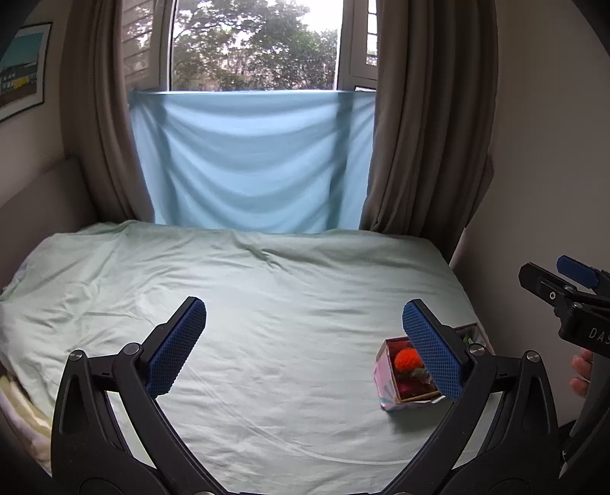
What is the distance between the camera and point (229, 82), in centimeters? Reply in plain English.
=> Looking through the camera, point (229, 82) is about 91.1 centimeters away.
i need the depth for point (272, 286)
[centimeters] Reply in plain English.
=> The distance from the camera to point (272, 286) is 73.7 centimeters.
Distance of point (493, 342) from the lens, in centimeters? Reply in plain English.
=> From the look of it, point (493, 342) is 63.4 centimeters from the camera.
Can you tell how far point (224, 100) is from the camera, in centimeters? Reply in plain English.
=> The estimated depth of point (224, 100) from the camera is 85.7 centimeters.
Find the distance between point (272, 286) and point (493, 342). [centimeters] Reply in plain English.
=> The distance from point (272, 286) to point (493, 342) is 90.0 centimeters.
